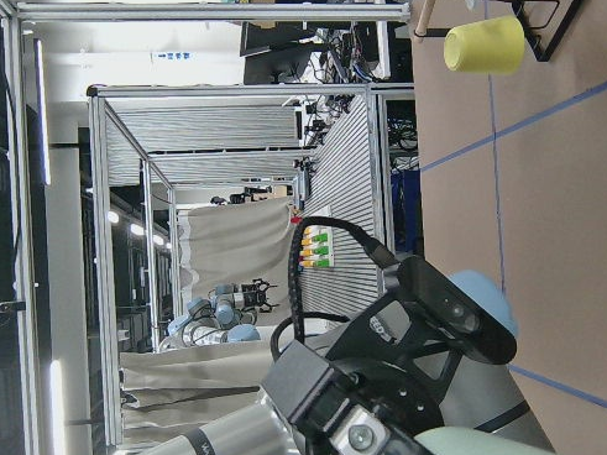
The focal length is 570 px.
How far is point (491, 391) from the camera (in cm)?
39.3
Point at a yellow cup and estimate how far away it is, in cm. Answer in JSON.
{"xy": [483, 46], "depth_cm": 73.5}
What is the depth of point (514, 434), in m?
0.388
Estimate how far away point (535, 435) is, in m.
0.398
